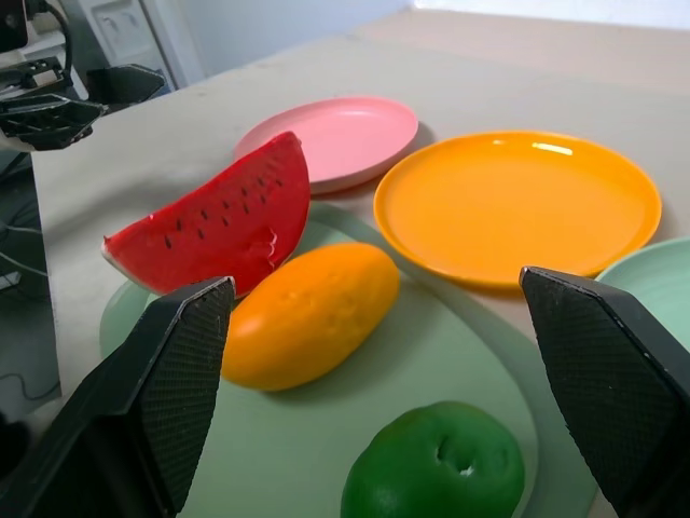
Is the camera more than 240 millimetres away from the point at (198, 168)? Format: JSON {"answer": true}
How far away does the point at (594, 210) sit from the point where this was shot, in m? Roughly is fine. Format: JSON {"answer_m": 0.29}
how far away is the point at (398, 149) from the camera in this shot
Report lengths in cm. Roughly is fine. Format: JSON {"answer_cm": 42}
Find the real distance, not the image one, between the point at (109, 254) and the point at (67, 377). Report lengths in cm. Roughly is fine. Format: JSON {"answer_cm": 10}
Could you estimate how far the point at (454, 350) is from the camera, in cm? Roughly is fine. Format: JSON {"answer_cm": 23}
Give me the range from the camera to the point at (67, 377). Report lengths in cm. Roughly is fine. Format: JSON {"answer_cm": 28}
